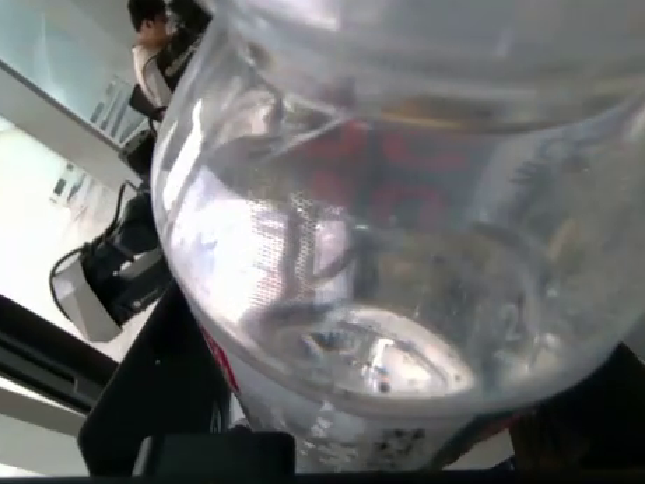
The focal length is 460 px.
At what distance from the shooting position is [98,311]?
773 mm

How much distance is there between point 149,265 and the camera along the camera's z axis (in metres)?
0.757

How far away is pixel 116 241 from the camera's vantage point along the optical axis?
0.729 metres

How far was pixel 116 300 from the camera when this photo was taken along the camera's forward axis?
774 mm
